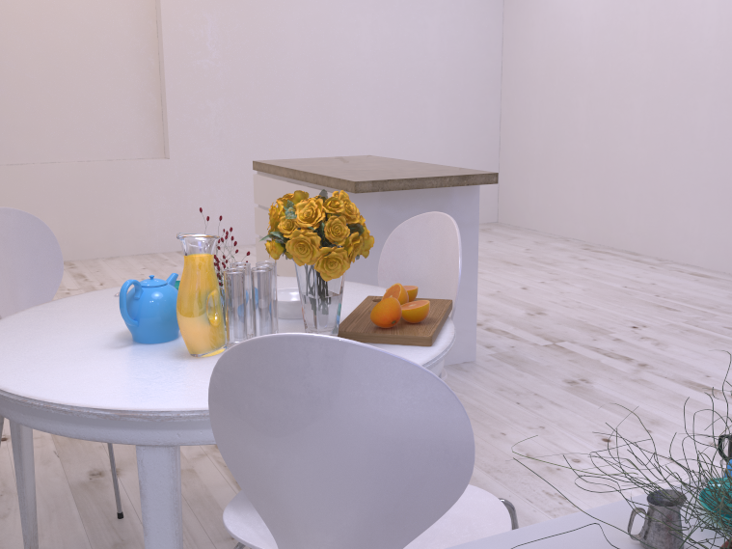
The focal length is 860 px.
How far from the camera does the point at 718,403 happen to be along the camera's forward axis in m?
3.27

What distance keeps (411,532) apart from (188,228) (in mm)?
5436

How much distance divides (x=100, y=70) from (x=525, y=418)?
14.3 feet

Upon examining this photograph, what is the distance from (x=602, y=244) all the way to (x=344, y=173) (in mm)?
3547

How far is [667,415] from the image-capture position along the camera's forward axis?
10.4 feet

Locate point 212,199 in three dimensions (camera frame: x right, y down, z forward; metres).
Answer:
(-1.17, -0.58, 6.53)

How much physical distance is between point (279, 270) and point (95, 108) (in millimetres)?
2843

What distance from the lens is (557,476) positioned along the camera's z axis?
8.75 feet

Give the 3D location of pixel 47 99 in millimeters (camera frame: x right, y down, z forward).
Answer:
(-2241, -1229, 6001)

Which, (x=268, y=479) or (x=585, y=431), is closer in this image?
(x=268, y=479)

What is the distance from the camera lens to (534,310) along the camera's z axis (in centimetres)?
468

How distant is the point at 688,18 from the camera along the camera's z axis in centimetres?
564

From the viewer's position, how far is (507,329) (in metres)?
4.30

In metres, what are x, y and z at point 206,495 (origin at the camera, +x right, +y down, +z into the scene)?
(-0.48, 0.66, 2.55)

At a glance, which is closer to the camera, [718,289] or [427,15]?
[718,289]

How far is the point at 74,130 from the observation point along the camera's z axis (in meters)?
6.12

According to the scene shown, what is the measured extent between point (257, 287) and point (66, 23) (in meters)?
4.91

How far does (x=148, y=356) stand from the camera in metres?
1.82

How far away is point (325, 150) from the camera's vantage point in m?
6.88

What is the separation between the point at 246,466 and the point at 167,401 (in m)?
0.27

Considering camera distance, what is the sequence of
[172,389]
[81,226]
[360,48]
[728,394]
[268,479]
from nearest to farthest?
[268,479]
[172,389]
[728,394]
[81,226]
[360,48]

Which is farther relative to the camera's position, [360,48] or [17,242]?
[360,48]

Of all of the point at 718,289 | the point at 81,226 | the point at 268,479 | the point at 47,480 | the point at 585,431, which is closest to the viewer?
the point at 268,479
